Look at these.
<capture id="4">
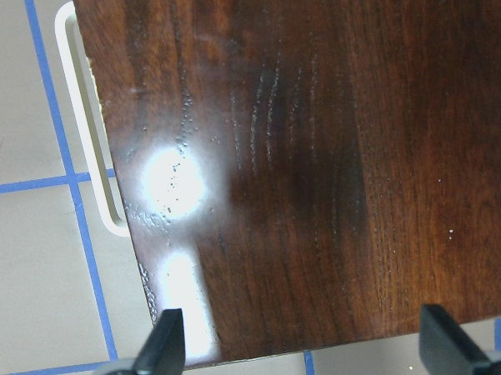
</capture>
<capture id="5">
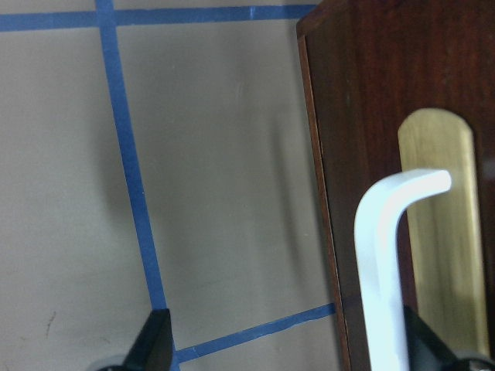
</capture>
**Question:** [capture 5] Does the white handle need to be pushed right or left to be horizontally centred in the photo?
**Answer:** left

